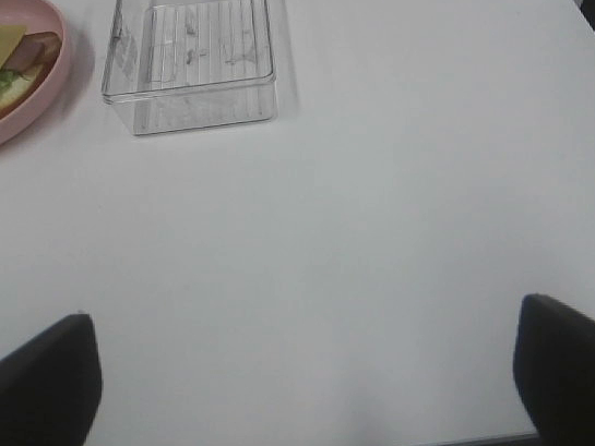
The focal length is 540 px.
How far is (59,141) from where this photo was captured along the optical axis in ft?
1.475

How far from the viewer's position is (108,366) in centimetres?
34.2

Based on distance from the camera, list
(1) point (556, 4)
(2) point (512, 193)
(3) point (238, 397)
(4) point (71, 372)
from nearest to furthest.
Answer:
(4) point (71, 372)
(3) point (238, 397)
(2) point (512, 193)
(1) point (556, 4)

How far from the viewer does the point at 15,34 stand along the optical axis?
18.84 inches

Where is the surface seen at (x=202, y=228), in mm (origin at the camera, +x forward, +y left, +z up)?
(390, 68, -4)

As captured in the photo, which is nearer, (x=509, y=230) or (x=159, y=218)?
(x=509, y=230)

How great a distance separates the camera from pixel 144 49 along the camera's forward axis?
1.640 ft

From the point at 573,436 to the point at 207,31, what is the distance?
1.594 feet

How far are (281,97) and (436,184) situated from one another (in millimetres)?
151

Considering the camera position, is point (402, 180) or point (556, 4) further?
point (556, 4)

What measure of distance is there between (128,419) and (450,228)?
0.236 metres

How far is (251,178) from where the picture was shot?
412mm

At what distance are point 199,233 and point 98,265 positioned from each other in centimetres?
7.1

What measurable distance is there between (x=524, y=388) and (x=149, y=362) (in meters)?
0.267

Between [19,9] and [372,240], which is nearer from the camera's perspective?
[372,240]

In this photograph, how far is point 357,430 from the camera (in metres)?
0.310

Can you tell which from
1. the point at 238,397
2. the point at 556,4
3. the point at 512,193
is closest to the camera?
the point at 238,397

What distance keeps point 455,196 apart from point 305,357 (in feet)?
0.512

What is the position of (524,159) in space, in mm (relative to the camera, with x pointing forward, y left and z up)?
(400, -166, 46)

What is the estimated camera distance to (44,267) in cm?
38.4

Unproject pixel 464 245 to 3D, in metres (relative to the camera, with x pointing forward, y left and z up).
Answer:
(0.366, -0.111, -0.015)

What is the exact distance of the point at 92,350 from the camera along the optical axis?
11.8 cm

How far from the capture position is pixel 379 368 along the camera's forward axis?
12.88 inches
